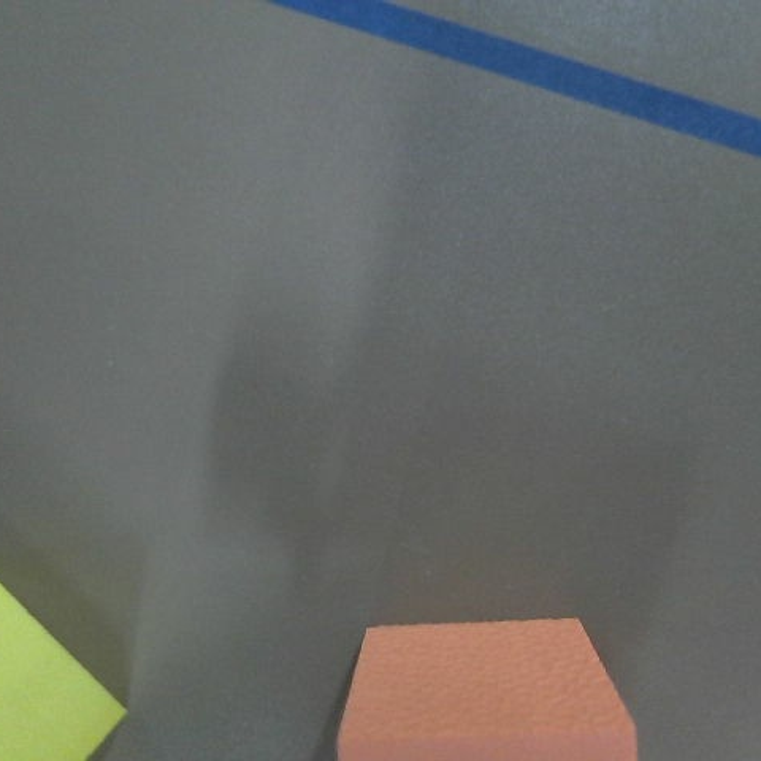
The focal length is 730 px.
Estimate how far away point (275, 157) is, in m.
0.207
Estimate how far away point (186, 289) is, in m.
0.209
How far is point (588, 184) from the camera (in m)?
0.204
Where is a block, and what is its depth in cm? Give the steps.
Position in the image: (506, 690)
Opposite edges: (351, 689), (614, 689)
Apparent size = 614 - 351 = 263 px
Actual size: about 6.0 cm
Depth = focal length * actual size / apparent size = 730 * 6.0 / 263 = 16.7 cm
